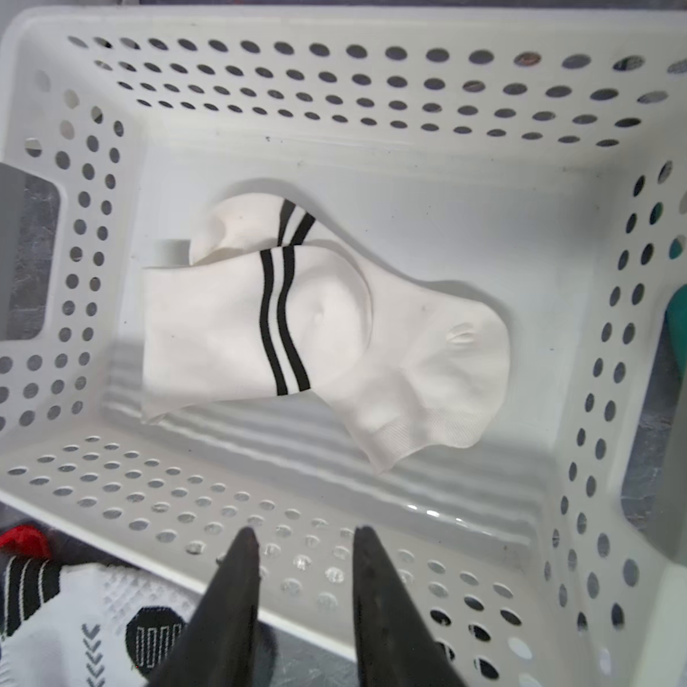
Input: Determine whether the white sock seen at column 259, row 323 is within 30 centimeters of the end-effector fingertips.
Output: yes
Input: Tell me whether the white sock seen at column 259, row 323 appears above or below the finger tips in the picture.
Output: Above.
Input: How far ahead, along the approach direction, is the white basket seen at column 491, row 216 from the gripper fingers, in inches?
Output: Approx. 5 inches.
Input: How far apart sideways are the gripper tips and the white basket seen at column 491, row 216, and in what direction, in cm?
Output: 9 centimeters to the right.
